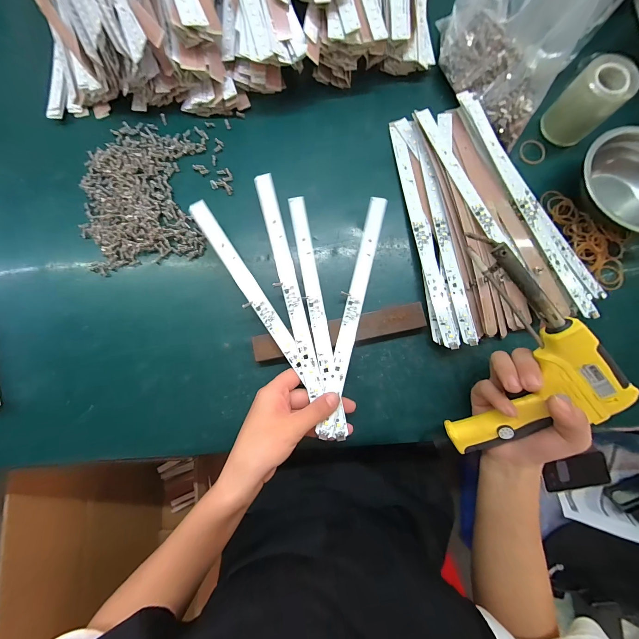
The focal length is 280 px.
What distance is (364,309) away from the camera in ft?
1.05

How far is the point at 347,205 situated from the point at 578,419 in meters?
0.31

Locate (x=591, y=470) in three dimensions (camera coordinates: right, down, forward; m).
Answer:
(0.621, 0.344, 0.631)

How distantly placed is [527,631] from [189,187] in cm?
61.1

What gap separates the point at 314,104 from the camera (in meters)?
0.37

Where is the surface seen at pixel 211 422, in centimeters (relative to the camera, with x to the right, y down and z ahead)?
(-12.6, 12.0, 32.3)

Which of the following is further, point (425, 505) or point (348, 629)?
point (425, 505)

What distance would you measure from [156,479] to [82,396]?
2.528 ft

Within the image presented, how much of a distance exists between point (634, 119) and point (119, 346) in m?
0.77

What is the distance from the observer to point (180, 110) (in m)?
0.37

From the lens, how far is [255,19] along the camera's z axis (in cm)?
30.0

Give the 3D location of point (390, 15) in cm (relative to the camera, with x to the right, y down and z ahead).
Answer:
(8.2, -35.2, 32.1)

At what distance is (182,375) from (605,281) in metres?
0.52

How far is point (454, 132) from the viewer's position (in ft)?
1.16

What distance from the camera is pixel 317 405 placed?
266mm

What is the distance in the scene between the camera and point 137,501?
843mm

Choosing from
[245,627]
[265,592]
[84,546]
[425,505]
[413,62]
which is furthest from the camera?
[84,546]

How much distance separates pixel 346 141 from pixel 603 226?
1.111 feet

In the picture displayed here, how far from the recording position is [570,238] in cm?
34.0

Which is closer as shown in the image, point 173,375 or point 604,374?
point 604,374

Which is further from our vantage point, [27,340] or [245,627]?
[27,340]

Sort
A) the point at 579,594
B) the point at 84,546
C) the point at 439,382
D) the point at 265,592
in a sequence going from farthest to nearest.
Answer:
the point at 84,546 → the point at 579,594 → the point at 439,382 → the point at 265,592

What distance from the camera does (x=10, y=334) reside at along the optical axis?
1.122ft
